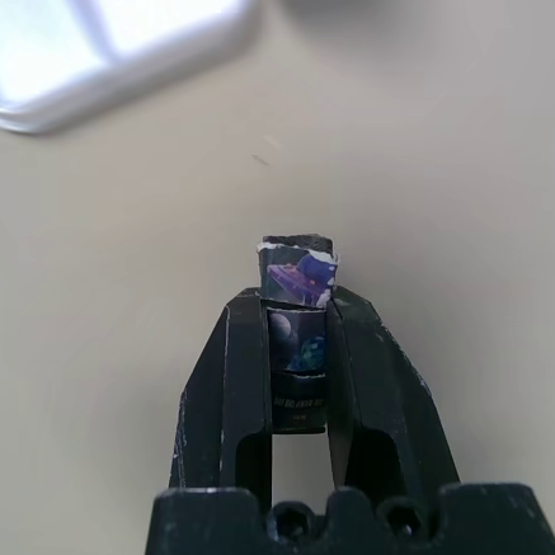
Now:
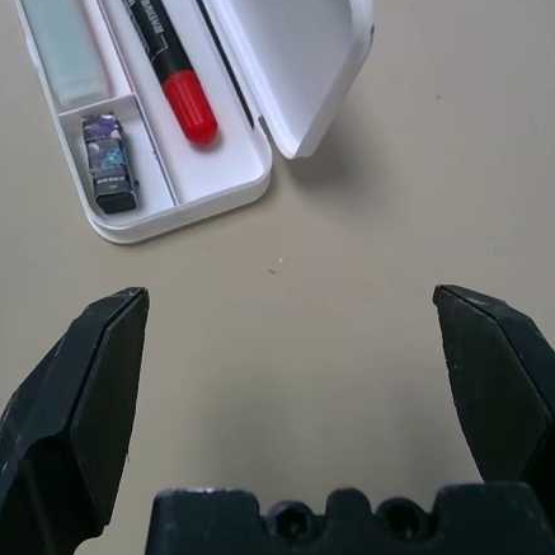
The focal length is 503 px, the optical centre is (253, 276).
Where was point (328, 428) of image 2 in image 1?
hidden
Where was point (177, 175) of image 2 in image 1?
[98, 10]
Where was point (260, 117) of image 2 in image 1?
out of view
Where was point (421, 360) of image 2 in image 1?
[475, 270]
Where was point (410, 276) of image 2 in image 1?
[463, 150]
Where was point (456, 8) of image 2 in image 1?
out of view
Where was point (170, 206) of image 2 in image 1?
[93, 64]
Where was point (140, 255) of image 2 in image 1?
[59, 150]
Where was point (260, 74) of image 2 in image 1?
out of view
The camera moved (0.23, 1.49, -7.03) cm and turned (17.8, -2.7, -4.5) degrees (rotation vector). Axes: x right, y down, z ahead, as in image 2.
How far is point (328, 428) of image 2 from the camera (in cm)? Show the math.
Match in image 1: hidden, so can't triangulate
Depth ~ 20.5 cm
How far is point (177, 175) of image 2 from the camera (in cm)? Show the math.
Match in image 1: (98, 10)
Lens distortion: small
Without the rotation = (98, 10) rotated by (-17.8, 2.7, 4.5) degrees = (151, 180)
Disparity in x = 151 - 177 = -26 px
Pixels from centre = 151 - 253 = -102 px
Depth = (focal length * move right - pixels from centre * move ahead) / disparity = (503 * 0.23 - (-102) * (-7.03)) / (-26) = (115.69 - 717.06) / (-26) = -601.37 / (-26) = 23.1 cm
